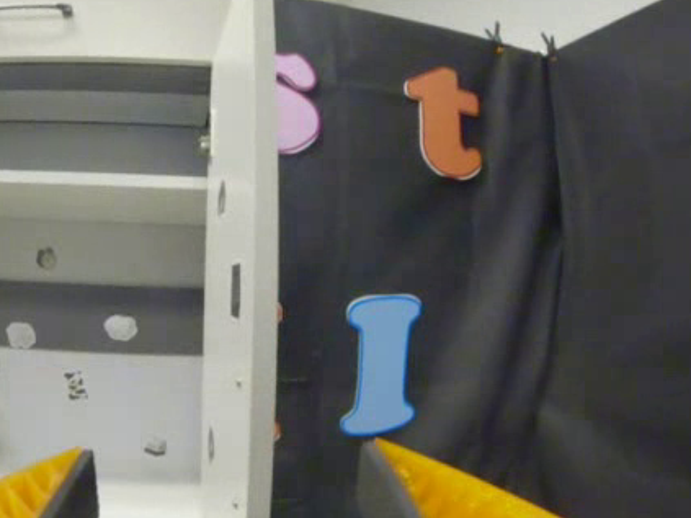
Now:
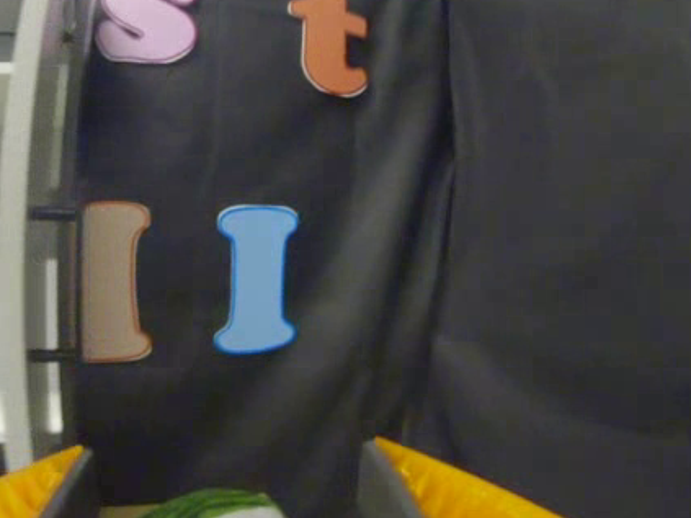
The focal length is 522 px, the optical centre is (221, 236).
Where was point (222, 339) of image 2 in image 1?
[348, 422]
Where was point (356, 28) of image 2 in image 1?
[469, 106]
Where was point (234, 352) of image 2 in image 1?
[357, 434]
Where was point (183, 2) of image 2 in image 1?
[304, 87]
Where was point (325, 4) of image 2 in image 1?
[438, 82]
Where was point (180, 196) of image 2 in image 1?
[312, 288]
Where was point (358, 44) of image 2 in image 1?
[471, 123]
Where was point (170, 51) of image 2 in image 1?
[297, 140]
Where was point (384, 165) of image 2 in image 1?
[499, 246]
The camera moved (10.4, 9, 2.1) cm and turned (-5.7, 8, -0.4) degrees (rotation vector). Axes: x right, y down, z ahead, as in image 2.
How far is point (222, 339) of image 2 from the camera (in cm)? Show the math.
In image 1: (348, 422)
Lens distortion: too large to triangulate
Depth by eye ≈ 96.0 cm
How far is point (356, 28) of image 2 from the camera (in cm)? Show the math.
In image 1: (469, 106)
Lens distortion: too large to triangulate
Depth by eye ≈ 104.0 cm
